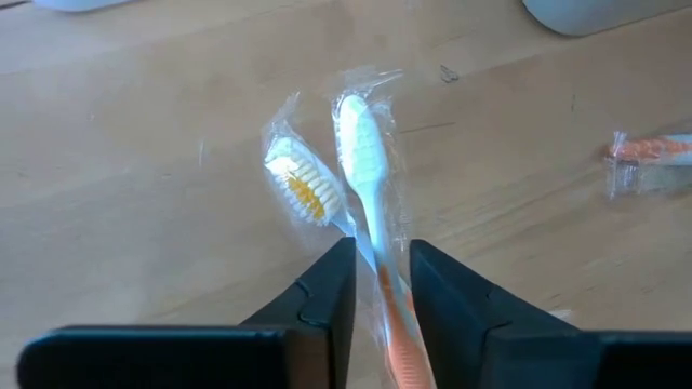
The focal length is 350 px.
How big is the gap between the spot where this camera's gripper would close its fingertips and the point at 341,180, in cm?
3.0

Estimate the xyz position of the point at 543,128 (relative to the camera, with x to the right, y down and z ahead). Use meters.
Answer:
(0.081, -0.029, 0.145)

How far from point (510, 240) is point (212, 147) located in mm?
116

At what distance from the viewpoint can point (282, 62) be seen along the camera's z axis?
12.9 centimetres

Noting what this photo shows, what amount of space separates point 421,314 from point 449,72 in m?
0.098

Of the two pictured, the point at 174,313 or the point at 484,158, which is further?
the point at 484,158

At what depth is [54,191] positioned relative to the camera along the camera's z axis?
11.0 centimetres

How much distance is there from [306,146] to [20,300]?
0.099 meters

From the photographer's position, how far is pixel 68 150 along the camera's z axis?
0.368 ft

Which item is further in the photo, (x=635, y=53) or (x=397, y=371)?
(x=635, y=53)

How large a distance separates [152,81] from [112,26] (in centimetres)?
2.4

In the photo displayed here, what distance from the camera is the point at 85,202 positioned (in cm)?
11.1

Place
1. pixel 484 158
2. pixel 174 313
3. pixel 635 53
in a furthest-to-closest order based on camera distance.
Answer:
pixel 635 53, pixel 484 158, pixel 174 313

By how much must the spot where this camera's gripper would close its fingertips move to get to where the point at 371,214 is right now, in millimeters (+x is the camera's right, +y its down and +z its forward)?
(-2, -13, 8)

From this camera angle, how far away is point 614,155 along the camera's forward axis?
14.9cm

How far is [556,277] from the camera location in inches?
5.35

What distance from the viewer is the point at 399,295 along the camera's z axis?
0.116 m

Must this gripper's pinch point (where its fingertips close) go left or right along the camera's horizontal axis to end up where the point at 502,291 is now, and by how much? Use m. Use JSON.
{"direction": "right", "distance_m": 0.021}

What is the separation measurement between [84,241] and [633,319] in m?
0.203

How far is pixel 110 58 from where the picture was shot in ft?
0.388

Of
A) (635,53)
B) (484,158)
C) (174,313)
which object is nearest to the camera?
(174,313)

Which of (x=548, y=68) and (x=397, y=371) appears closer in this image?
(x=397, y=371)

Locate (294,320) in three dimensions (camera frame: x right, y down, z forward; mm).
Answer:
(-9, 21, 60)

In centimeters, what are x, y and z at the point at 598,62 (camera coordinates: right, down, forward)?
(11.2, -6.1, 15.5)

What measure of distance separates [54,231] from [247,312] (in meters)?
0.065

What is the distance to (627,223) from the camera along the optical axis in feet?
0.477

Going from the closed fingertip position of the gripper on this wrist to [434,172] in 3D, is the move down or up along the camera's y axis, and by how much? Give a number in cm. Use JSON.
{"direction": "up", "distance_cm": 2.9}
